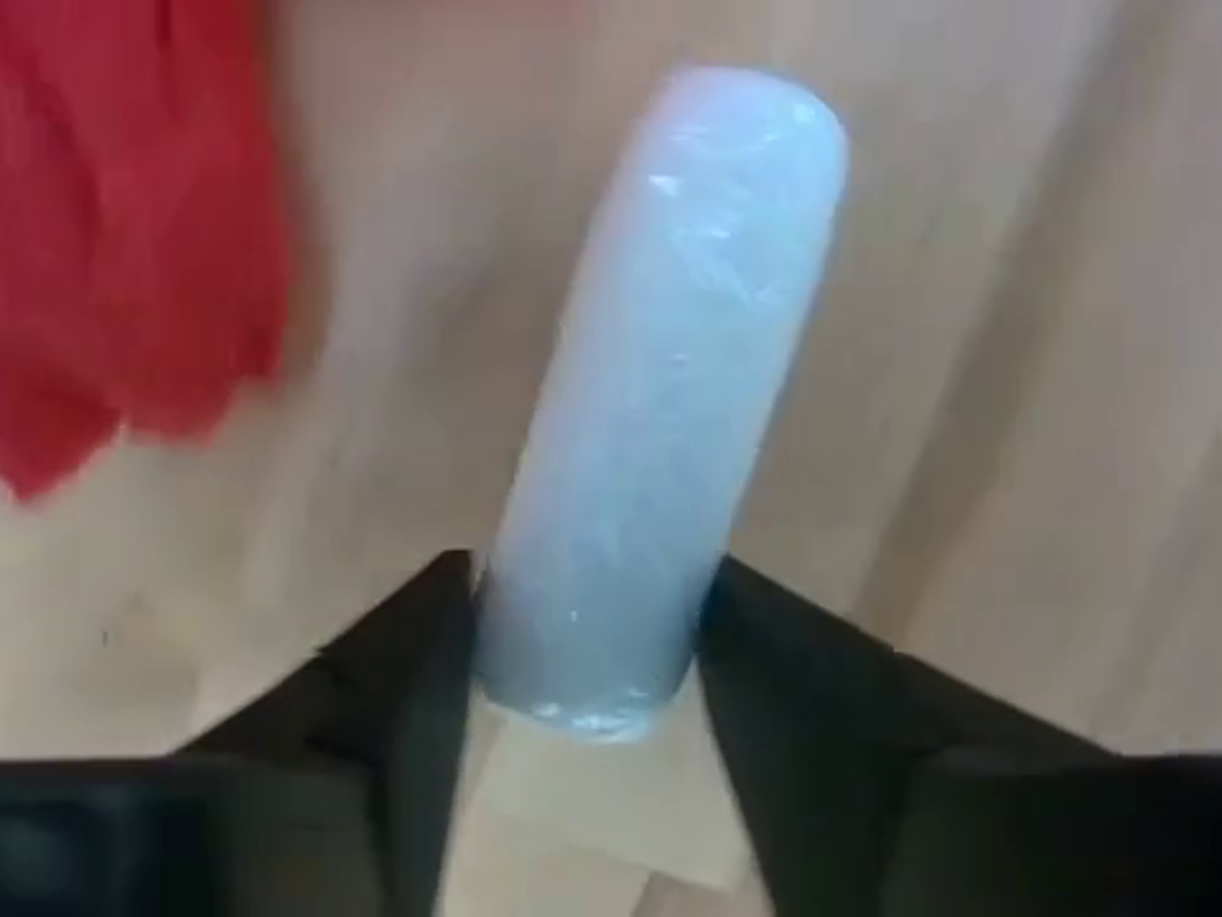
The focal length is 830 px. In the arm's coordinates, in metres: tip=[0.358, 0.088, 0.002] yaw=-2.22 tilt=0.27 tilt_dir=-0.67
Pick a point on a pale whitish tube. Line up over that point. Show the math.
Pale whitish tube: at (660, 383)
Going straight down, the gripper lands at: (604, 601)
Offset right in the image ≈ 0.004 m
Offset up in the image ≈ 0.028 m
Image right, in the arm's axes = (cos(yaw), sin(yaw)) = (cos(-2.22), sin(-2.22)) = (-0.605, -0.797)
Image up, in the arm's axes = (-sin(yaw), cos(yaw)) = (0.797, -0.605)
Move = offset right · image right + offset up · image up = 0.004 · (-0.605, -0.797) + 0.028 · (0.797, -0.605) = (0.020, -0.020) m
Goal = tip + move = (0.358, 0.088) + (0.020, -0.020) = (0.378, 0.068) m
Distance to move = √(0.020² + (-0.020)²) = 0.028 m
Already lined up (within 0.02 m)? 0.028 ≥ 0.02, so no
